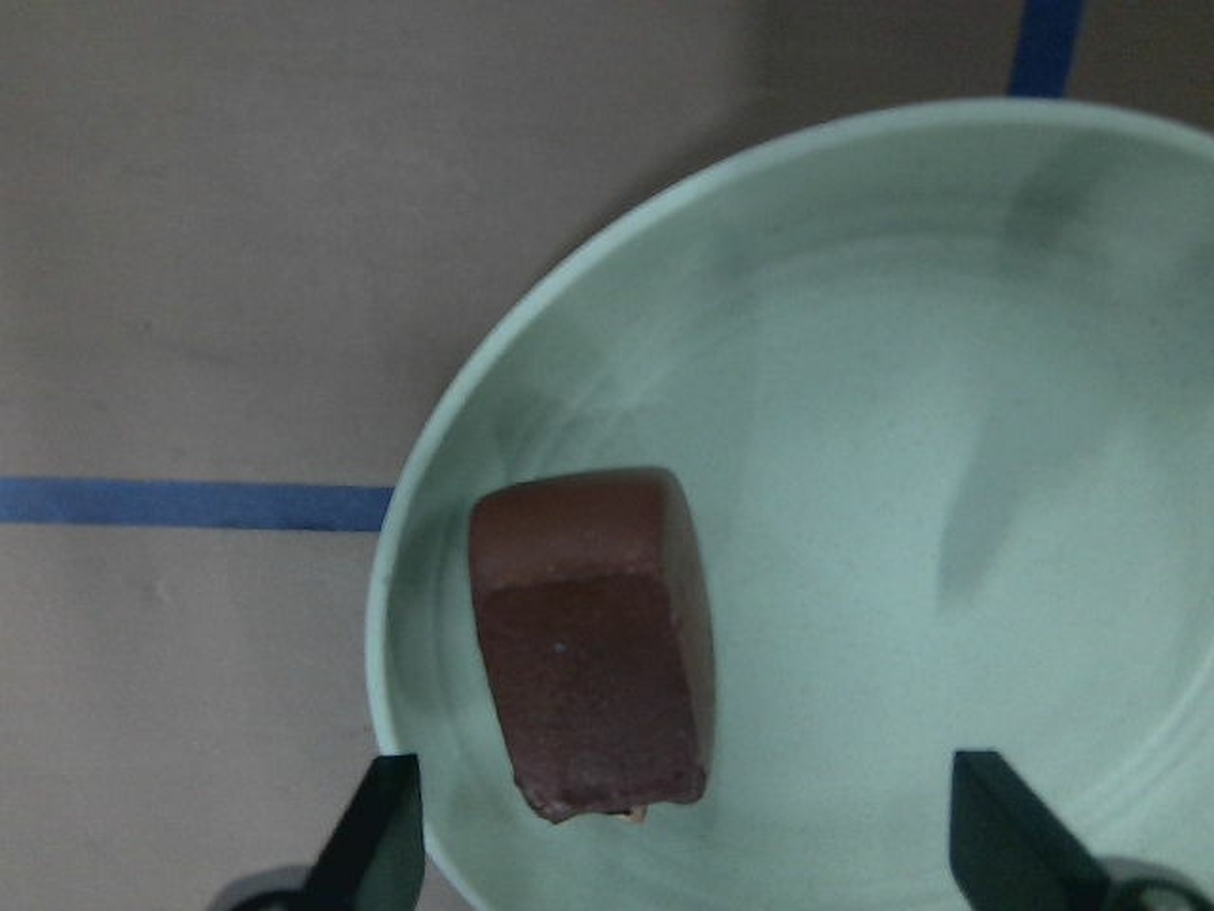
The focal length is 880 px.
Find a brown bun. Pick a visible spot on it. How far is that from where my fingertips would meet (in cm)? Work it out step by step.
Where the fingertips would meet: pixel (679, 773), depth ~ 16.0 cm
Brown bun: pixel (592, 644), depth ~ 13.0 cm
Ahead = object depth - fingertip depth = 13.0 - 16.0 = -3.0 cm
Right of the fingertips ~ -1.5 cm
Down from the fingertips ~ -3.0 cm
Total distance = sqrt(ahead**2 + right**2 + down**2) = sqrt((-3.0)**2 + (-1.5)**2 + (-3.0)**2) = 4.5 cm
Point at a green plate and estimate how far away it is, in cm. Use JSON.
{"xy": [913, 380], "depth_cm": 15.9}
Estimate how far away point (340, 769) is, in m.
0.193
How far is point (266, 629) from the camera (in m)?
0.178
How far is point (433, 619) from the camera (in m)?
0.157
